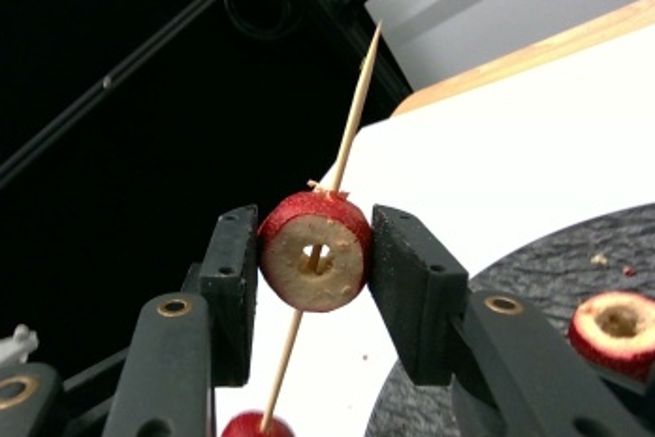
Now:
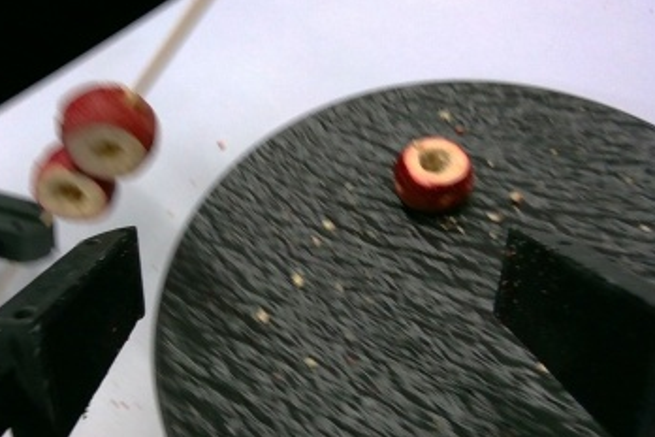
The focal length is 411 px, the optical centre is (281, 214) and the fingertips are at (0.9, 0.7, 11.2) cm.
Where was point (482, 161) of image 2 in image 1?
out of view
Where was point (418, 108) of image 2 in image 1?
[560, 261]
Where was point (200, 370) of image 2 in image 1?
out of view
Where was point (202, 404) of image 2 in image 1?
out of view
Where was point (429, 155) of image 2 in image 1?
[607, 315]
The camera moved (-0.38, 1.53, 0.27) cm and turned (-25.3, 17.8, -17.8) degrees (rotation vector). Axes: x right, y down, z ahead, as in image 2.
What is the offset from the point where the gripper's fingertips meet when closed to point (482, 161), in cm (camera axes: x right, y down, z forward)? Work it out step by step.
Same point in image 1: out of view, so can't triangulate
Depth ≈ 17.8 cm
Right of the camera = (x − centre x) × depth / focal length = (482 − 281) × 17.8 / 411 = 8.7 cm
Down from the camera = (y − centre y) × depth / focal length = (161 − 214) × 17.8 / 411 = -2.3 cm
Offset = (right, down, depth) − fingertips = (8.7, -2.3, 17.8) − (0.9, 0.7, 11.2) = (7.8, -3.0, 6.6) cm
Is that point where the fingertips would close? no
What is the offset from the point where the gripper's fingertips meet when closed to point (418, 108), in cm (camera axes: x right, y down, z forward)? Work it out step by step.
Same point in image 1: (560, 261)
Lens distortion: small, but the point shifts too little to triangulate reliably
Depth ≈ 20.1 cm
Right of the camera = (x − centre x) × depth / focal length = (418 − 281) × 20.1 / 411 = 6.7 cm
Down from the camera = (y − centre y) × depth / focal length = (108 − 214) × 20.1 / 411 = -5.2 cm
Offset = (right, down, depth) − fingertips = (6.7, -5.2, 20.1) − (0.9, 0.7, 11.2) = (5.8, -5.9, 8.9) cm
Is that point where the fingertips would close? no
